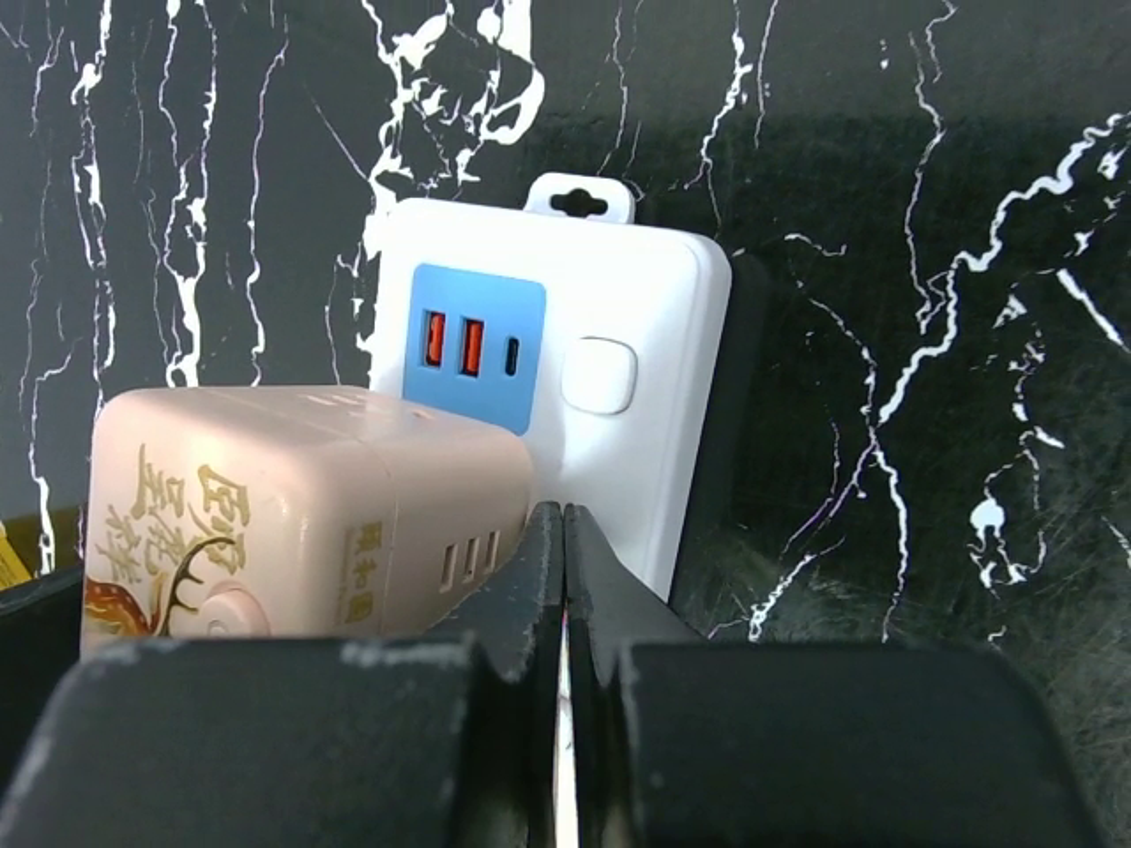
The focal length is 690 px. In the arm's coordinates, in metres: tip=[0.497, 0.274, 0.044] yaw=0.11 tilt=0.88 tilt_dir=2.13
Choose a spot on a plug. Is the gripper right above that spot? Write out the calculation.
Plug: at (303, 513)
Going straight down, the gripper lands at: (564, 521)
Offset right in the image: about -0.003 m
Offset up in the image: about 0.014 m
Image right, in the arm's axes = (cos(yaw), sin(yaw)) = (cos(0.11), sin(0.11)) = (0.994, 0.110)
Image up, in the arm's axes = (-sin(yaw), cos(yaw)) = (-0.110, 0.994)
Move = offset right * image right + offset up * image up = -0.003 * (0.994, 0.110) + 0.014 * (-0.110, 0.994) = (-0.005, 0.014) m
Goal = tip + move = (0.497, 0.274) + (-0.005, 0.014) = (0.492, 0.288) m
Length of the move = sqrt((-0.005)^2 + 0.014^2) = 0.015 m
Lined up (within 0.02 m)? 0.015 < 0.02, so yes
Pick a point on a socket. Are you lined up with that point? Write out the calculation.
Socket: at (619, 378)
Going straight down, the gripper lands at: (564, 521)
Offset right in the image: about 0.013 m
Offset up in the image: about 0.031 m
Image right, in the arm's axes = (cos(yaw), sin(yaw)) = (cos(0.11), sin(0.11)) = (0.994, 0.110)
Image up, in the arm's axes = (-sin(yaw), cos(yaw)) = (-0.110, 0.994)
Move = offset right * image right + offset up * image up = 0.013 * (0.994, 0.110) + 0.031 * (-0.110, 0.994) = (0.010, 0.032) m
Goal = tip + move = (0.497, 0.274) + (0.010, 0.032) = (0.507, 0.306) m
Length of the move = sqrt(0.010^2 + 0.032^2) = 0.034 m
Lined up (within 0.02 m)? 0.034 >= 0.02, so no
